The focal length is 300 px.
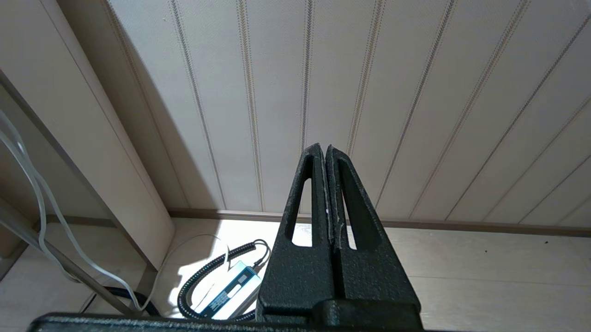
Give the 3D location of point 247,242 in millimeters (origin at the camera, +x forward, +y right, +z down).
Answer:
(747, -126, 191)

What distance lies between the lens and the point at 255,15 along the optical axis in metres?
0.414

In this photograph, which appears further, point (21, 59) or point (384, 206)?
point (384, 206)

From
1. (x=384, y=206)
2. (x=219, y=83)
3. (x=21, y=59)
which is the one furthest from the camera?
(x=384, y=206)

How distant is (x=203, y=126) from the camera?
0.576m

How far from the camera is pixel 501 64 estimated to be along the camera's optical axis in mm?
431

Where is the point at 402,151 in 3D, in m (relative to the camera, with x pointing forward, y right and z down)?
(0.569, 0.198, -0.029)

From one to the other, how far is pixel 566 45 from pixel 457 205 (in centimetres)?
37.6

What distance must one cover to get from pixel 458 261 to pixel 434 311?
0.470ft

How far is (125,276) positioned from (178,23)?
0.590 m

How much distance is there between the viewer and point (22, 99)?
35.4cm

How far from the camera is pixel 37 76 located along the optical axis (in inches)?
14.64

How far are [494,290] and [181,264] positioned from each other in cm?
71.1

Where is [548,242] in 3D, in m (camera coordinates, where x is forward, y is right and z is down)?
(0.715, 0.602, 0.183)

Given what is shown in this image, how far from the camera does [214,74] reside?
490mm

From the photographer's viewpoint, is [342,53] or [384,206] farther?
[384,206]

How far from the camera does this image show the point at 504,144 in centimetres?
53.9

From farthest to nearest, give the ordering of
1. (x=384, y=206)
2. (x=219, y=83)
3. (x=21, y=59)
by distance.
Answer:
1. (x=384, y=206)
2. (x=219, y=83)
3. (x=21, y=59)

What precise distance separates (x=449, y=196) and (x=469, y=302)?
225 mm

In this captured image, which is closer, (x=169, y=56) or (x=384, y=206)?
(x=169, y=56)

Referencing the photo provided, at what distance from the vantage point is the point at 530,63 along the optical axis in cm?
42.8

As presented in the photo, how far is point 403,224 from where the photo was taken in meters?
0.756

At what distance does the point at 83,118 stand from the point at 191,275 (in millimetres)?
418
